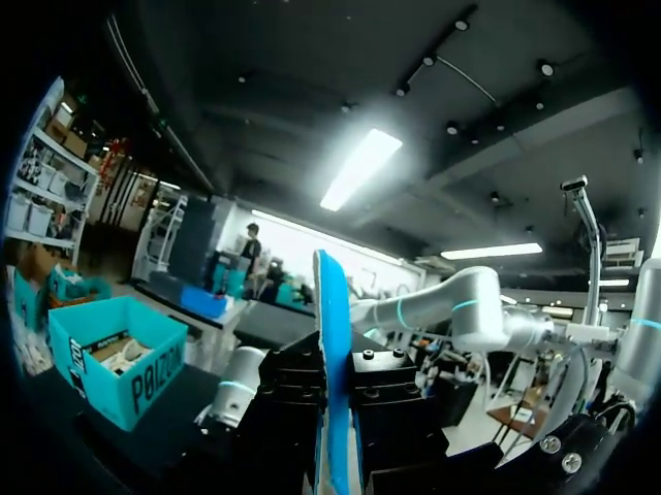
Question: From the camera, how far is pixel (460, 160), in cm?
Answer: 178.4 centimetres

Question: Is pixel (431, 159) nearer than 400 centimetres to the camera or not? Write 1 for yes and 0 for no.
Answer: 1

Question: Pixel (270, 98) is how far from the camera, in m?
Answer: 1.936 metres

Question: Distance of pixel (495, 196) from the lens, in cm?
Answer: 224.8 centimetres

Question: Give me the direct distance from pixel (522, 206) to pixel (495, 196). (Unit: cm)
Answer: 47.0 centimetres

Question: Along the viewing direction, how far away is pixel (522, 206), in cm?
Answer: 212.4 centimetres

